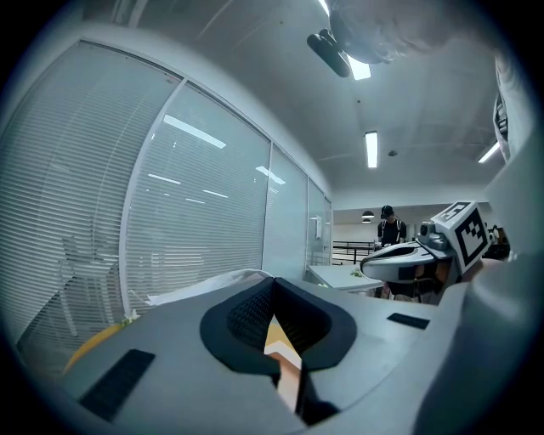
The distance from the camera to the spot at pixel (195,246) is 33 in.
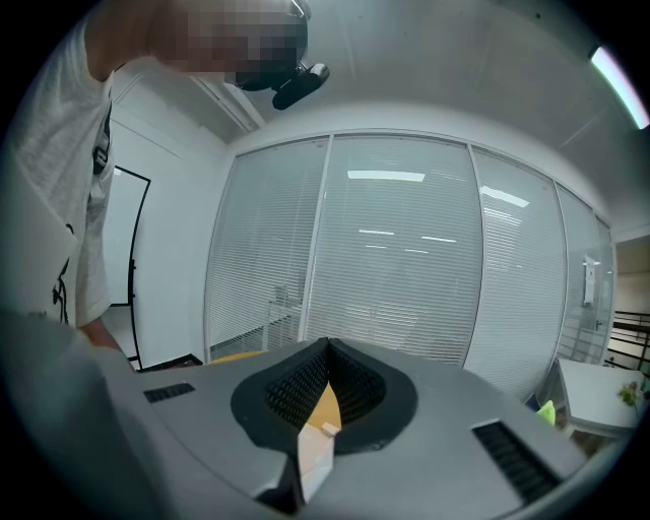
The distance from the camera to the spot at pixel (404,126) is 38 in.
